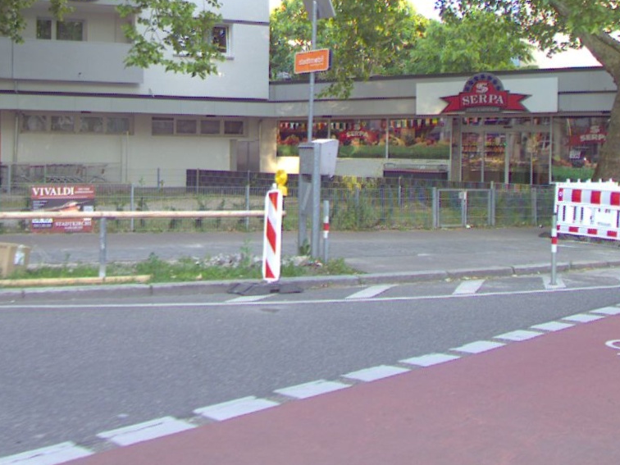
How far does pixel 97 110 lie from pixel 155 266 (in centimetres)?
1997

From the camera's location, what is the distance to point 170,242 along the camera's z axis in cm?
1349

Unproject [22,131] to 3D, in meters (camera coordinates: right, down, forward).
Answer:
(-10.14, -3.38, 27.61)

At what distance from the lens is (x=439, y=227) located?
18209 mm

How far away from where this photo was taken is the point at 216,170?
27.3 m

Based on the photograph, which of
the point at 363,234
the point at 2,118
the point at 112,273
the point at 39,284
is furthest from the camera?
the point at 2,118

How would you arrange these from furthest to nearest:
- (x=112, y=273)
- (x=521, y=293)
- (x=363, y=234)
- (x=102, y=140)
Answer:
(x=102, y=140) > (x=363, y=234) > (x=521, y=293) > (x=112, y=273)

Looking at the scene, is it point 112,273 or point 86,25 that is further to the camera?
point 86,25

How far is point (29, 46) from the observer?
27.1m

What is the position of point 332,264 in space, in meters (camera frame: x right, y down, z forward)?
(0.26, 0.40, 11.30)

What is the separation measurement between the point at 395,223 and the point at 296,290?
8760mm

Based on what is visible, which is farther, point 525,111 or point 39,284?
point 525,111

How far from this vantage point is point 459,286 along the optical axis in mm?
10751

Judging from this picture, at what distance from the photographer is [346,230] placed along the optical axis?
658 inches

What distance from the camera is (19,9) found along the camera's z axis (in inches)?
889

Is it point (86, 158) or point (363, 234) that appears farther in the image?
point (86, 158)

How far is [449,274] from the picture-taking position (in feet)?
39.0

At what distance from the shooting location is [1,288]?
8.58 m

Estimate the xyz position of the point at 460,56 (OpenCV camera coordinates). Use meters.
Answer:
(8.87, -10.35, 51.59)

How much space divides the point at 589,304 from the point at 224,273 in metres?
4.03

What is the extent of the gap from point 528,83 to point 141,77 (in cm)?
1293

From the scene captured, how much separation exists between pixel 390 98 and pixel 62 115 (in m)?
11.6

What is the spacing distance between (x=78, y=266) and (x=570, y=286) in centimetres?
623
